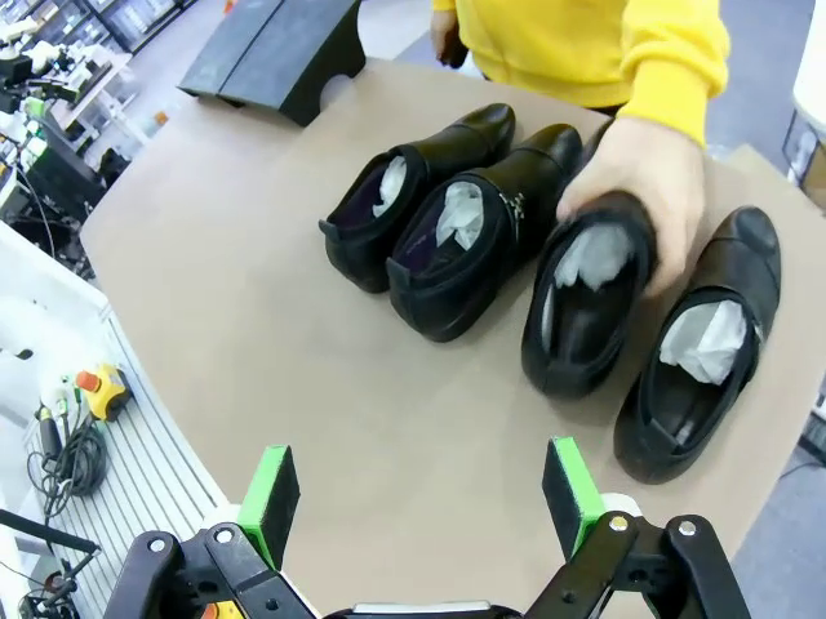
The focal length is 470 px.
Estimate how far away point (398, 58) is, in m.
2.330
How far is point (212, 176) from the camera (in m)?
0.711
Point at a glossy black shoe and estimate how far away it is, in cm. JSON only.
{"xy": [436, 274], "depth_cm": 36.6}
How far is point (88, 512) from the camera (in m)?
0.680
